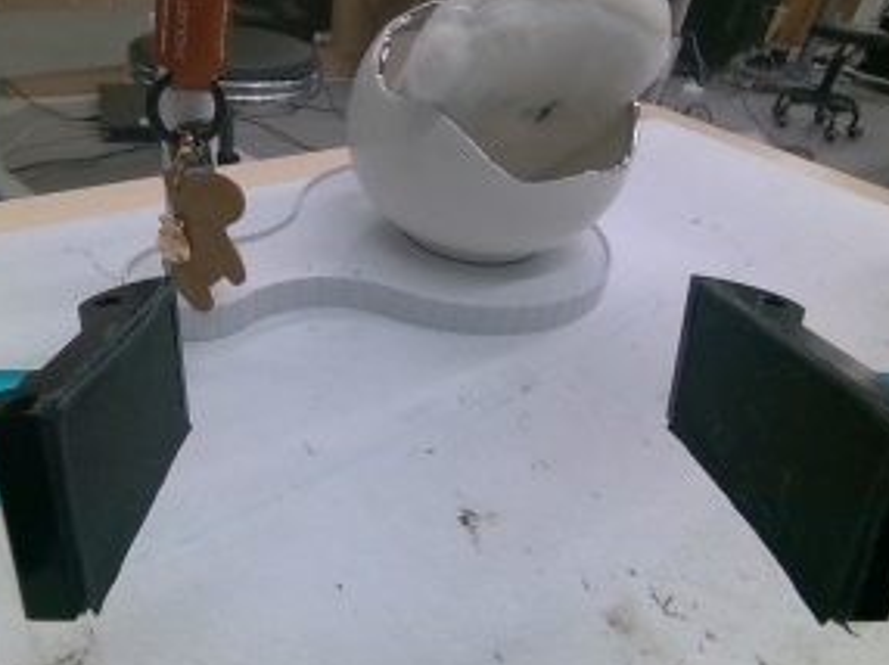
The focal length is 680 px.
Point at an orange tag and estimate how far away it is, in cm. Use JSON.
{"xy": [194, 1], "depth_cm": 21.5}
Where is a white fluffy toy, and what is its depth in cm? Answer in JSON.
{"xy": [542, 51], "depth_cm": 26.2}
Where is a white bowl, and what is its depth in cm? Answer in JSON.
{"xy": [483, 215], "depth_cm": 28.7}
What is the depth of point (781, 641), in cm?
19.2
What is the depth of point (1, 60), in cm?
162.4
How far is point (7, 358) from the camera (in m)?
0.252
